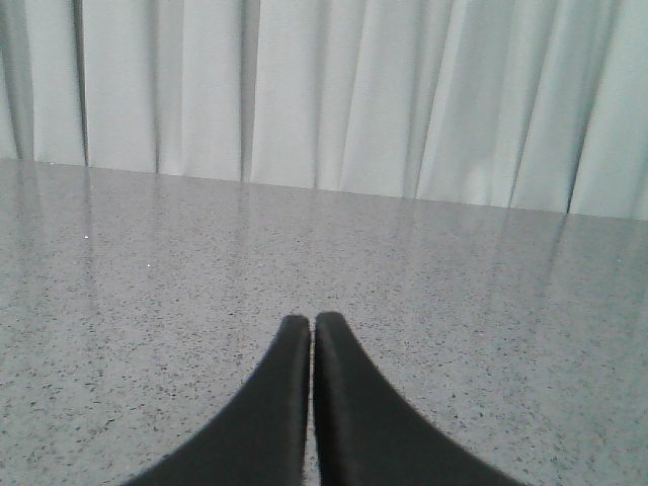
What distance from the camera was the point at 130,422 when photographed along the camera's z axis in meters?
0.274

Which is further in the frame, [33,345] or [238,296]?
[238,296]

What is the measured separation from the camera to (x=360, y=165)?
76.5 centimetres

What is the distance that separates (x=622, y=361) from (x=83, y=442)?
0.368 metres

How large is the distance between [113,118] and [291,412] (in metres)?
0.771

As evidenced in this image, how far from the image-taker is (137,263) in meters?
0.465

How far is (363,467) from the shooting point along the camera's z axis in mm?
60

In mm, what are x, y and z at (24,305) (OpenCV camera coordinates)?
(-214, 63, 379)

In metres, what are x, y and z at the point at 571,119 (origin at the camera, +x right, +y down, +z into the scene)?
(0.386, -0.149, 0.738)

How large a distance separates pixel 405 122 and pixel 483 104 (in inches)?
4.61

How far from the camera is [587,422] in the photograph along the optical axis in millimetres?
304

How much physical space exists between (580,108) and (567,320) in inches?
17.02

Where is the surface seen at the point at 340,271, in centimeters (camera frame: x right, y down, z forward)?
(3.0, 4.9, 48.4)

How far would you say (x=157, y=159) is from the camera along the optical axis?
0.791 meters

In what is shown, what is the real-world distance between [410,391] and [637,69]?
639 mm

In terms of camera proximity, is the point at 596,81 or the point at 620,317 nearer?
the point at 620,317

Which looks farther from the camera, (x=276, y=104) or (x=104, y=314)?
(x=276, y=104)

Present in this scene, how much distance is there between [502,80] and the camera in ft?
2.418

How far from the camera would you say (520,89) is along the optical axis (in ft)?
2.414

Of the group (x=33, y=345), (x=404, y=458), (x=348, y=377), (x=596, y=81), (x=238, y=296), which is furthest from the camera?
(x=596, y=81)

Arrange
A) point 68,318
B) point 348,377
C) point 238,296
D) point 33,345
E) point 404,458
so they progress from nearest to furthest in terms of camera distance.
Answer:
point 404,458
point 348,377
point 33,345
point 68,318
point 238,296

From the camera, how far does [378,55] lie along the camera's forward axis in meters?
0.713

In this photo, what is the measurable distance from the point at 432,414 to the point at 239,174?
1.794 feet
